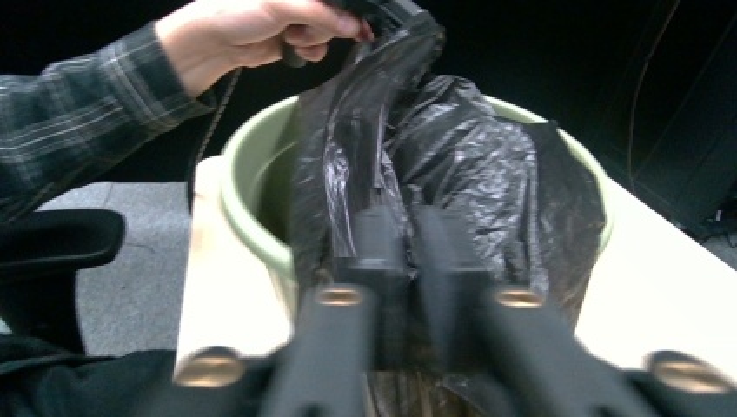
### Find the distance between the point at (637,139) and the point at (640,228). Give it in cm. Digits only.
126.6

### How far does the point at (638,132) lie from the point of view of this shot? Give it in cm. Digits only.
147.1

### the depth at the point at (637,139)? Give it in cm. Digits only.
148.3

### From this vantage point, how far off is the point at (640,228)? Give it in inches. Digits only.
19.0

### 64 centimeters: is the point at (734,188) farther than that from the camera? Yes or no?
yes

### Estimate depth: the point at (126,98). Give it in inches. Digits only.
12.3

